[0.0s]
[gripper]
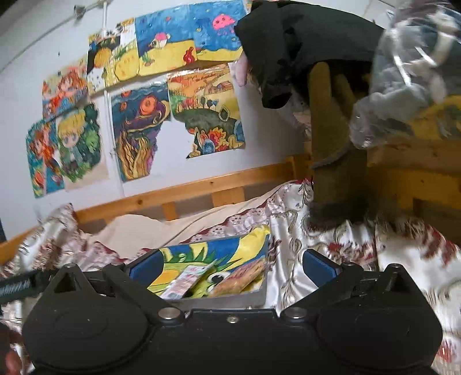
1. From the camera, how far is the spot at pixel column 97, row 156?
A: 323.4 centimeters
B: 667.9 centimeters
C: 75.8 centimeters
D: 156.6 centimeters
C
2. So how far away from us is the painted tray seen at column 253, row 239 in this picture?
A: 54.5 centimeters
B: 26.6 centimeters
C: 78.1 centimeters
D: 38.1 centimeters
A
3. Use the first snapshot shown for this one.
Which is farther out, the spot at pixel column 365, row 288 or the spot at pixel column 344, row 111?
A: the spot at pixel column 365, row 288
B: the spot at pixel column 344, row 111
B
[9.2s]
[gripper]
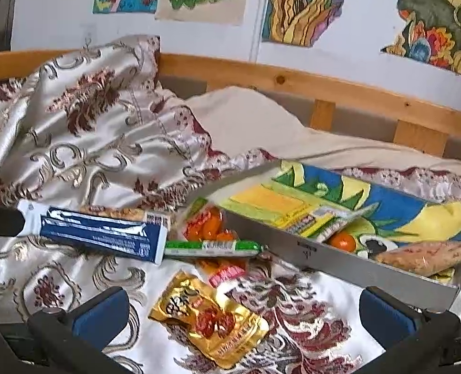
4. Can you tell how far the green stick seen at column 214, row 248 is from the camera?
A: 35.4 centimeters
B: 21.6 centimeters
A
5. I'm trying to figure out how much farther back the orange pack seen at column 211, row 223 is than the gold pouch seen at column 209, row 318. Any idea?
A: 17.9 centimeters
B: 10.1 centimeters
B
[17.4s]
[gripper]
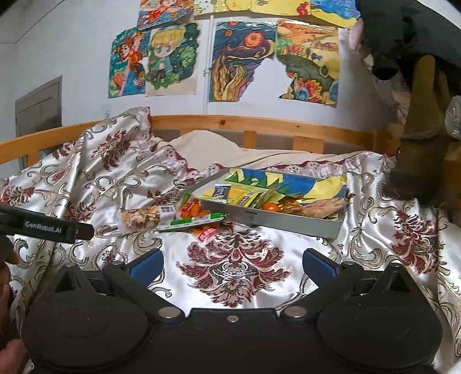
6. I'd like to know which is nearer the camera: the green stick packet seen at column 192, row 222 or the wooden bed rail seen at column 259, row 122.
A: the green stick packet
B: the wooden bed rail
A
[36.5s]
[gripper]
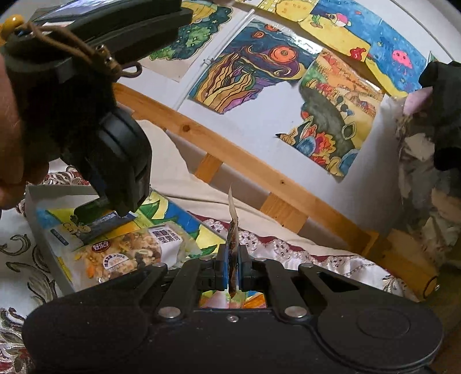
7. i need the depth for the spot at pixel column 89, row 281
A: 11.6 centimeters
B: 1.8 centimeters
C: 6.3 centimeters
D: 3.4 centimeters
A
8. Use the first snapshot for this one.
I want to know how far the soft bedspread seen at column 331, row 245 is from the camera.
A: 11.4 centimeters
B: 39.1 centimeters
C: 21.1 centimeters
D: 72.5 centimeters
B
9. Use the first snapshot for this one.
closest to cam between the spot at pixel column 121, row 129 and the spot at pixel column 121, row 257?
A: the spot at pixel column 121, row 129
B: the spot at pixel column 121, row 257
B
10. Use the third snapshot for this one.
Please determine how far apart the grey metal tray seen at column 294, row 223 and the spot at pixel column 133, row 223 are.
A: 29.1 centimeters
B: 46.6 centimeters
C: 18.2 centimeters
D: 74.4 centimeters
A
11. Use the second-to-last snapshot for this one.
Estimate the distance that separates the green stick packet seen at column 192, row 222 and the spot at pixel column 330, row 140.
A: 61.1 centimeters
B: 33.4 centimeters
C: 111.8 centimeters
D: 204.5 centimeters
A
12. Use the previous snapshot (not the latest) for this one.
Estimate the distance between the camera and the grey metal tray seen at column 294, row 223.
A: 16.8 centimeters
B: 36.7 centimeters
B
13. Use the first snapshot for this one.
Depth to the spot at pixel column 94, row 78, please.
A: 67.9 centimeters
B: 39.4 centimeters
A
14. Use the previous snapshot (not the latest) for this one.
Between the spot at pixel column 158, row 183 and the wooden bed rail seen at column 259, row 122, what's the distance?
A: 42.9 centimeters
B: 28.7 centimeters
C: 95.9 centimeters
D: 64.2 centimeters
A
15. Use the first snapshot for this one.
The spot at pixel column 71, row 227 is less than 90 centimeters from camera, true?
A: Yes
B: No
A
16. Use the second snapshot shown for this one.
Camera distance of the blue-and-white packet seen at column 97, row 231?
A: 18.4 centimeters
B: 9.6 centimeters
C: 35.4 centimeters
C
